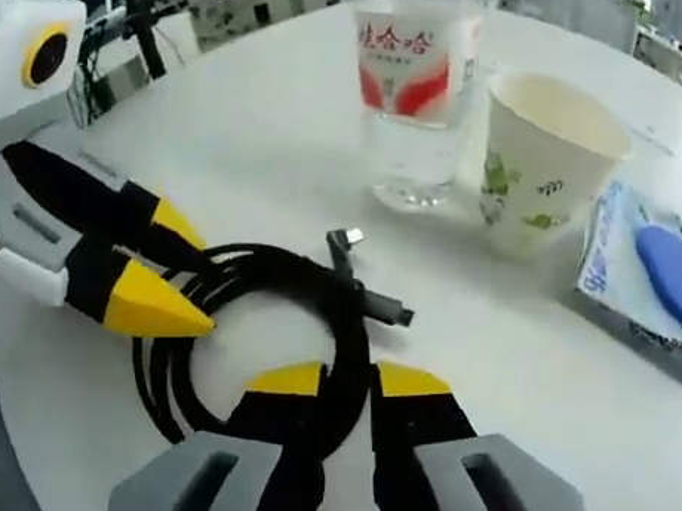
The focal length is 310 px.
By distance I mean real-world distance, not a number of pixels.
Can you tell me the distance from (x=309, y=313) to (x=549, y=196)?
11.9 cm

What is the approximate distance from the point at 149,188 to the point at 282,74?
215 mm

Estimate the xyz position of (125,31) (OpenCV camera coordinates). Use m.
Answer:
(-0.401, -0.393, 0.359)

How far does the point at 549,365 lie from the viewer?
11.7 centimetres

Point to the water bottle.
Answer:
[417, 54]

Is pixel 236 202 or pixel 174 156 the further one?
pixel 174 156

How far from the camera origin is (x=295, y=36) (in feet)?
1.458

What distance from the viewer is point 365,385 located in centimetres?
12.0

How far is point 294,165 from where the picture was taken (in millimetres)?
215

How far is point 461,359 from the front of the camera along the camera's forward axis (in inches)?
4.99

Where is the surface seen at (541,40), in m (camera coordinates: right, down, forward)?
(0.397, -0.405, 0.409)

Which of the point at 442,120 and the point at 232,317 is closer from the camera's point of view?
the point at 442,120

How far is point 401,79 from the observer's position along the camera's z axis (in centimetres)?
11.3

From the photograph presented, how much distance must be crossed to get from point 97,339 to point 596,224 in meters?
0.295

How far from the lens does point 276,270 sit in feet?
0.492

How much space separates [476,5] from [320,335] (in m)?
0.158

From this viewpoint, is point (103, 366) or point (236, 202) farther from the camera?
point (236, 202)

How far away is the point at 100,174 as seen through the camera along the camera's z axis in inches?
4.75
